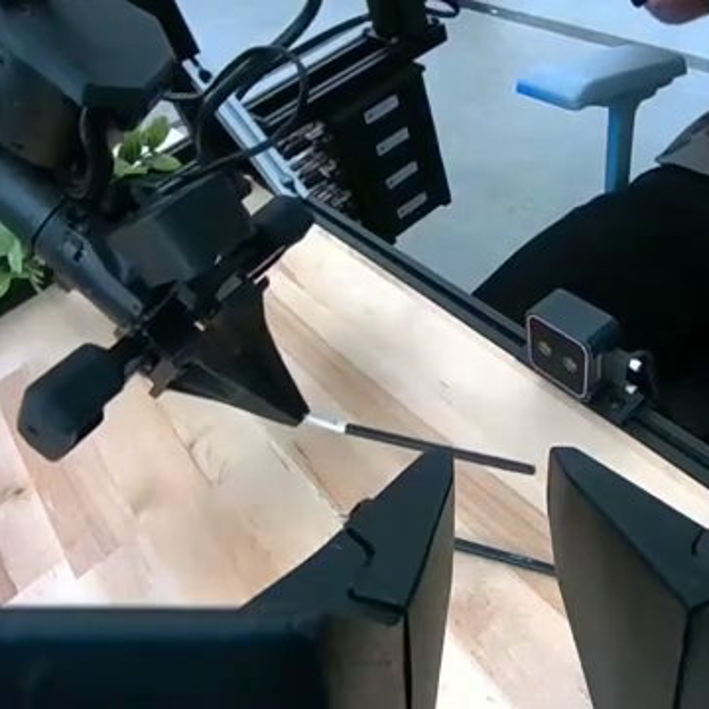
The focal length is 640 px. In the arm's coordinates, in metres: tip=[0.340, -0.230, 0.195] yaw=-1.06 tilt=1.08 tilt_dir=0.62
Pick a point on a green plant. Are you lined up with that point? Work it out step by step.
Green plant: at (12, 264)
Going straight down, the gripper lands: below the picture
Error right in the picture ≈ -0.332 m
Error up in the picture ≈ 0.271 m
Picture right, in the arm's axes = (cos(yaw), sin(yaw)) = (cos(-1.06), sin(-1.06)) = (0.489, -0.872)
Picture up, in the arm's axes = (-sin(yaw), cos(yaw)) = (0.872, 0.489)
Move = error right * picture right + error up * picture up = -0.332 * (0.489, -0.872) + 0.271 * (0.872, 0.489) = (0.074, 0.422) m
Goal = tip + move = (0.340, -0.230) + (0.074, 0.422) = (0.414, 0.192) m
Distance to move = sqrt(0.074^2 + 0.422^2) = 0.428 m
Lined up (within 0.02 m)? 0.428 >= 0.02, so no
